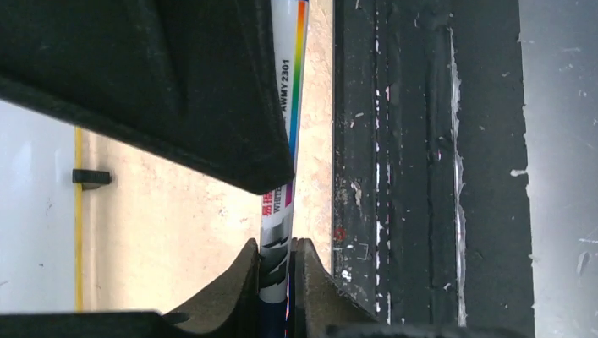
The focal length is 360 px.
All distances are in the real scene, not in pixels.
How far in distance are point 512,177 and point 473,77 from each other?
0.273 feet

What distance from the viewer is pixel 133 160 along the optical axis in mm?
353

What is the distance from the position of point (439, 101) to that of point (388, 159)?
2.38 inches

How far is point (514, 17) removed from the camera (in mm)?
286

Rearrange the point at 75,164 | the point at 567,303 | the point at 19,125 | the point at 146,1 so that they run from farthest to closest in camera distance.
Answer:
the point at 75,164
the point at 19,125
the point at 567,303
the point at 146,1

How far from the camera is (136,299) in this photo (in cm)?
32.6

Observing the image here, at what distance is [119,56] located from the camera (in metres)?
0.064

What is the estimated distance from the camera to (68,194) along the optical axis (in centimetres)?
32.8

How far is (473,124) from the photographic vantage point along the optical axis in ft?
0.917

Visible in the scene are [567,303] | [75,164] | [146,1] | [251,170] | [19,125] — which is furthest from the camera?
[75,164]

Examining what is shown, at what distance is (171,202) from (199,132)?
27.6 cm

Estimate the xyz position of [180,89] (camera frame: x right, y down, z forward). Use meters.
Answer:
(-0.023, -0.016, 0.073)

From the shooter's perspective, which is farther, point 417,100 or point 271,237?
point 417,100

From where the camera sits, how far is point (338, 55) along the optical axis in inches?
12.74

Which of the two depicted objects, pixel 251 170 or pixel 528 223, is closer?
pixel 251 170

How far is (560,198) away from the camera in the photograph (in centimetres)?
25.6

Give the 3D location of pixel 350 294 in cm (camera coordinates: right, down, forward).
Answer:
(4.1, 10.0, 28.3)

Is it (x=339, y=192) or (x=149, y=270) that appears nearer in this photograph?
(x=339, y=192)

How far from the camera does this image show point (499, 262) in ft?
0.846

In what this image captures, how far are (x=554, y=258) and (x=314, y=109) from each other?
21.5 centimetres

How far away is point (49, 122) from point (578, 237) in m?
0.437

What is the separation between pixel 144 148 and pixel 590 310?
0.302m

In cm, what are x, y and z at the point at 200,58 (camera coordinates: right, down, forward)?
(-1.9, -2.2, 7.2)
